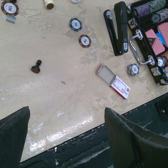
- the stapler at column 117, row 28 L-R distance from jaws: right 5.4 inches
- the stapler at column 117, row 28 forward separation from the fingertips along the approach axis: 13.6 inches
